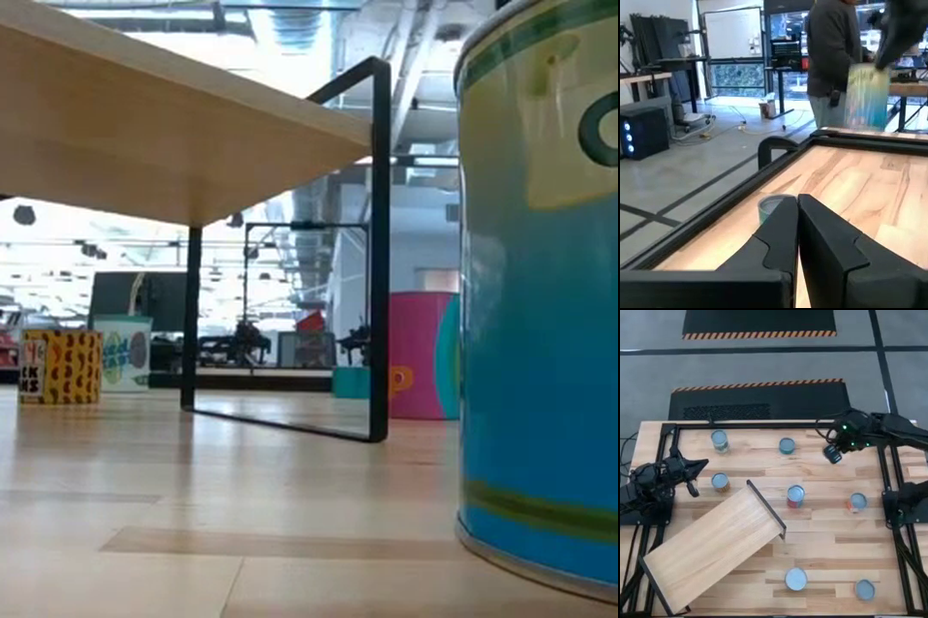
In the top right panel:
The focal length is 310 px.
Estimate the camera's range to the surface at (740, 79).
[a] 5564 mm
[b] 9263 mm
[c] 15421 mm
[a]
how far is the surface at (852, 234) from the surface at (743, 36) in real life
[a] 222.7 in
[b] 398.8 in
[a]
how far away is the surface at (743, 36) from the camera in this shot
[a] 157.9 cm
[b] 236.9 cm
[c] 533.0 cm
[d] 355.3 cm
[c]
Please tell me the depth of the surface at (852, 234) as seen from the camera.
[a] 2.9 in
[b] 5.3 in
[a]
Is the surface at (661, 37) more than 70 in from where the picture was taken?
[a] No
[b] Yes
[b]
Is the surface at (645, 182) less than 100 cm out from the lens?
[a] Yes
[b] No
[b]
